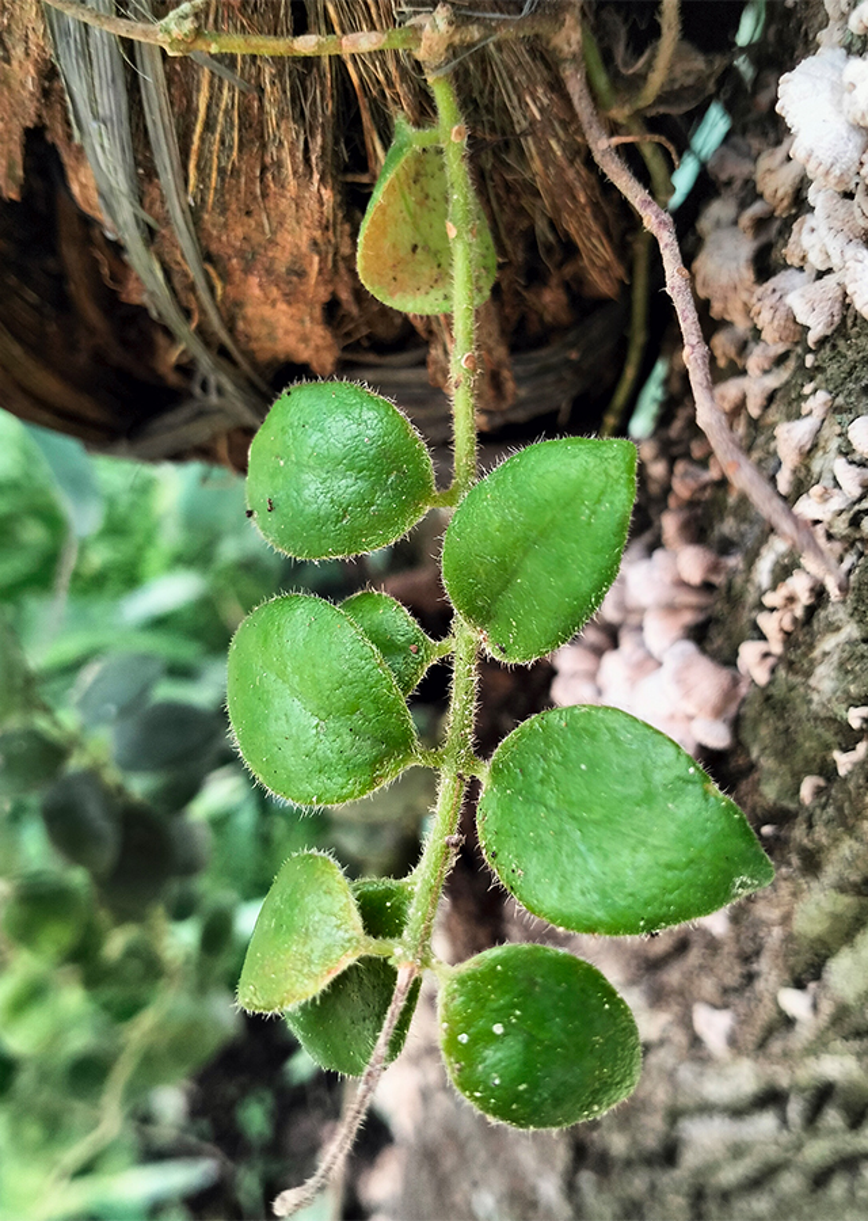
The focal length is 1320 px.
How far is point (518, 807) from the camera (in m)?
0.122
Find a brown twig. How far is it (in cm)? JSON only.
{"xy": [686, 323], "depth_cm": 12.2}
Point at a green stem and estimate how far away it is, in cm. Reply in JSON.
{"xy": [461, 280], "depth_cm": 14.1}
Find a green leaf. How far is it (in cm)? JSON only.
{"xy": [613, 825], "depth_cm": 11.6}
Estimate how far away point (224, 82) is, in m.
0.148
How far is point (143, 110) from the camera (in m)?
0.152
